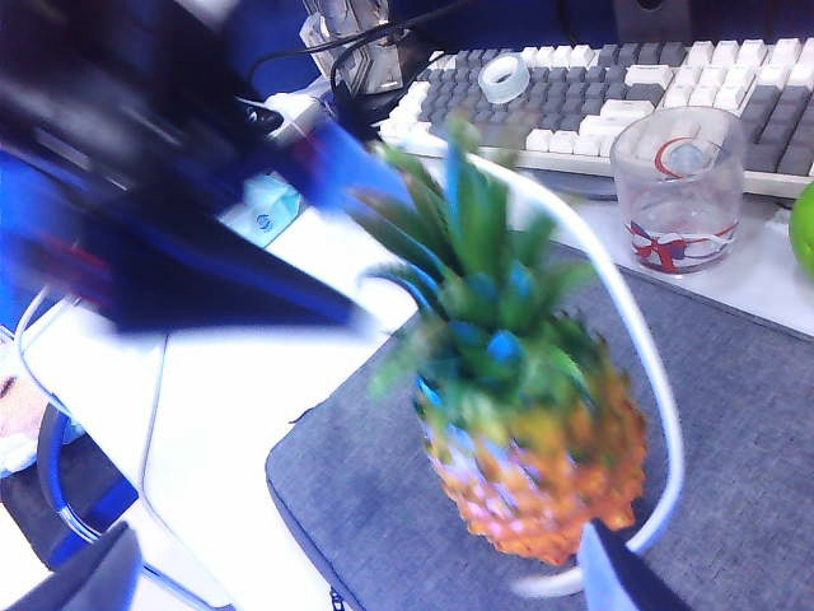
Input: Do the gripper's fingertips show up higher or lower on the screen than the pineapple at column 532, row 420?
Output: lower
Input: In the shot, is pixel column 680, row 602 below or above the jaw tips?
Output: below
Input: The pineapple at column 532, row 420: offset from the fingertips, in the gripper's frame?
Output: 5.3cm right, 7.6cm down and 10.9cm forward
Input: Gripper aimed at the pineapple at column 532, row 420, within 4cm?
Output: no
